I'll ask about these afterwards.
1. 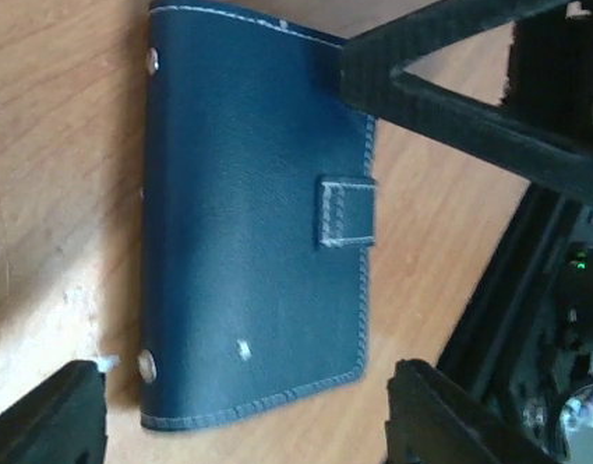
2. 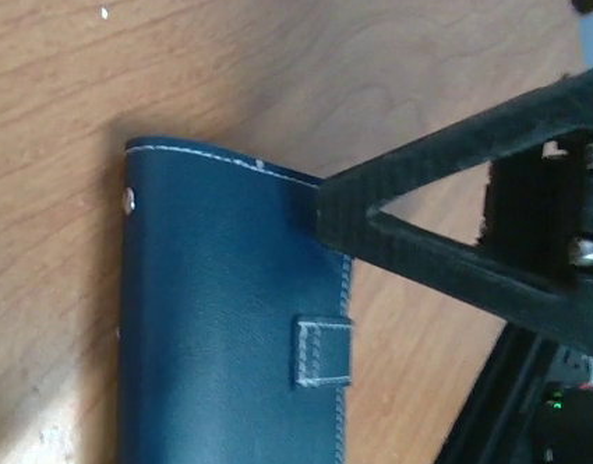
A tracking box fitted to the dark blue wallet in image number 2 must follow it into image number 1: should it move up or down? up
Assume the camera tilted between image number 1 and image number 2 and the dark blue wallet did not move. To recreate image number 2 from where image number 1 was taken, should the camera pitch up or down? up
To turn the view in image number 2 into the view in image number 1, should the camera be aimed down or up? down
